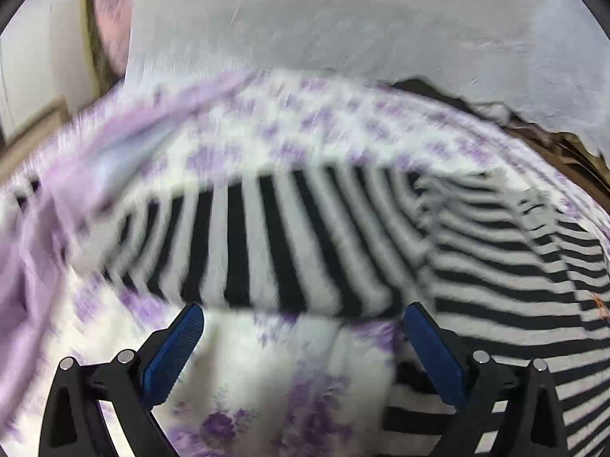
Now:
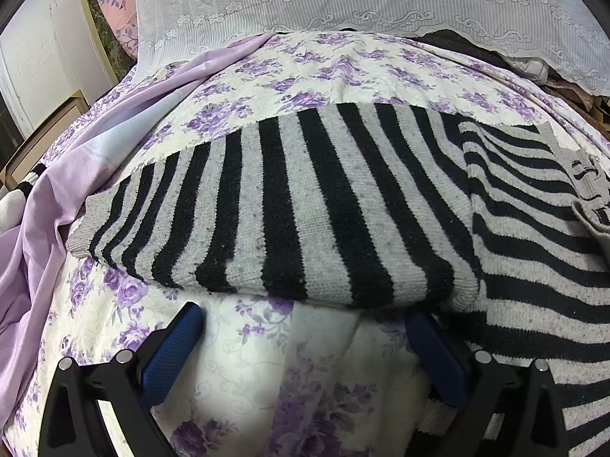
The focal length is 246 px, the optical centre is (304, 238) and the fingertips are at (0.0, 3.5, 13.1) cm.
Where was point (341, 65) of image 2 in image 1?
[320, 119]
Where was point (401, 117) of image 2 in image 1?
[369, 178]
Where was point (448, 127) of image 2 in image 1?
[405, 184]
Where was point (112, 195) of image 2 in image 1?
[118, 222]
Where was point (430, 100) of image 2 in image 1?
[395, 153]
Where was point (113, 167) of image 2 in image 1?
[114, 194]
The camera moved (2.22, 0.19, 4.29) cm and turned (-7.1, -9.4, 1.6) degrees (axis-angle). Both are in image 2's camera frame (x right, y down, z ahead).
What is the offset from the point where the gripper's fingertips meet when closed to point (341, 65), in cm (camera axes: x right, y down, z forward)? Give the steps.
Same point in image 1: (320, 119)
Lens distortion: too large to triangulate
Estimated depth ≈ 23.8 cm
Right of the camera ≈ 4.4 cm
Down from the camera ≈ -20.6 cm
From the fingertips = (right, down, depth) - fingertips = (4.4, -20.6, 23.8) - (0.0, 3.5, 13.1) = (4.4, -24.1, 10.7) cm
Is that point where the fingertips would close? no
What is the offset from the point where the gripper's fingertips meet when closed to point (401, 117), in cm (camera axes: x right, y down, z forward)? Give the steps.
Same point in image 1: (369, 178)
Lens distortion: too large to triangulate
Estimated depth ≈ 15.3 cm
Right of the camera ≈ 7.1 cm
Down from the camera ≈ -8.8 cm
From the fingertips = (right, down, depth) - fingertips = (7.1, -8.8, 15.3) - (0.0, 3.5, 13.1) = (7.1, -12.3, 2.2) cm
Is that point where the fingertips would close? no
